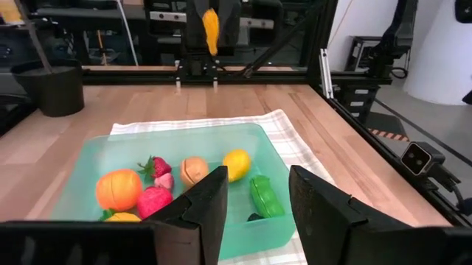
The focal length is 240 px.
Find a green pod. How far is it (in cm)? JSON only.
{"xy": [263, 195], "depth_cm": 31.6}
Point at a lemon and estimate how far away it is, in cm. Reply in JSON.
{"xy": [236, 163], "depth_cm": 35.6}
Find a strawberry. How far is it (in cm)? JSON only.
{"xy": [157, 168], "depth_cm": 35.0}
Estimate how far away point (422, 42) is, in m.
2.841
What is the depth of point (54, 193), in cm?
33.6
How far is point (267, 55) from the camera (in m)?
0.692
